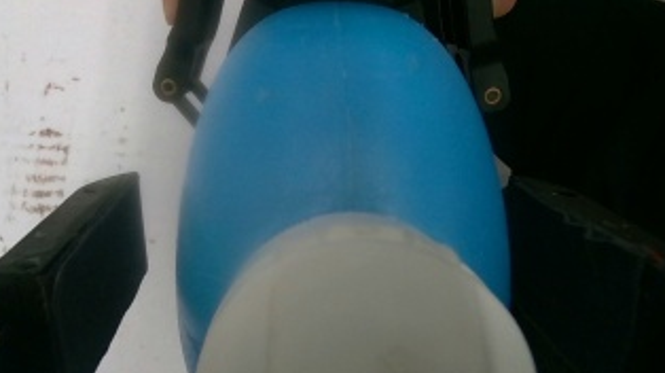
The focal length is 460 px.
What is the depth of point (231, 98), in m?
0.07
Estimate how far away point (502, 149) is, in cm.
46.1
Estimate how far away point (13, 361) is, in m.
0.08
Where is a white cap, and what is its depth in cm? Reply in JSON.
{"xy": [361, 331], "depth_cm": 4.9}
